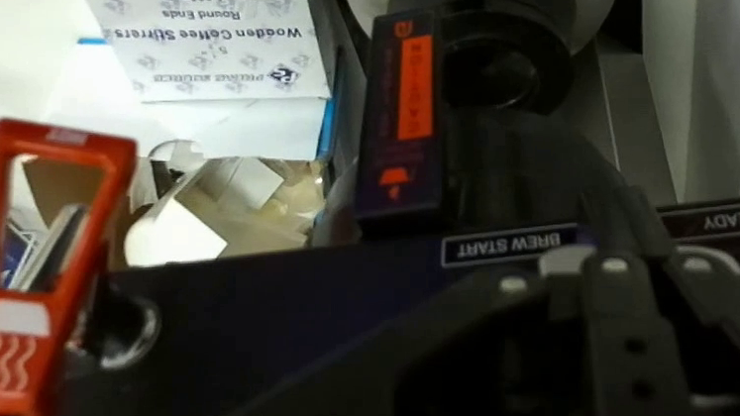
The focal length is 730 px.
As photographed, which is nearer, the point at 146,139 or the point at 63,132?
the point at 63,132

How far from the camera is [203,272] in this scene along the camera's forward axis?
21.1 centimetres

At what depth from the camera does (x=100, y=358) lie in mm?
191

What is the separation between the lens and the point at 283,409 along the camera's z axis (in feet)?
0.314

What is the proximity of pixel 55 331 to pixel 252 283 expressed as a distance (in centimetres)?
5.6

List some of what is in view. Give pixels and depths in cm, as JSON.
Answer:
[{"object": "orange-lettered black handle", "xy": [404, 114], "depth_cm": 21.3}, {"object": "stirrer box", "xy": [200, 6], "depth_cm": 49.6}, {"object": "red tag", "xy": [44, 273], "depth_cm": 16.4}]

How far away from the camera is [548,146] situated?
0.861 feet

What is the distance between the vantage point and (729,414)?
3.54 inches

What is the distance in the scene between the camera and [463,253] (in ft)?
0.629

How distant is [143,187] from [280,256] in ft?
1.997

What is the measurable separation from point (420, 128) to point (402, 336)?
0.356 ft

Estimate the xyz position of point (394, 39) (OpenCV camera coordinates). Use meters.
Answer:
(0.008, -0.054, 0.231)

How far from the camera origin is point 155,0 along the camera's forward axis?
497mm

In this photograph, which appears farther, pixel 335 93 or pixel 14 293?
pixel 335 93

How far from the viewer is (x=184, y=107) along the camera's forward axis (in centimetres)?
58.3

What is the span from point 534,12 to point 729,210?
0.622 feet

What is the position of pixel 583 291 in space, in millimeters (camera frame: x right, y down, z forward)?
(35, 14, 118)

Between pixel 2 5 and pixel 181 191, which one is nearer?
pixel 2 5
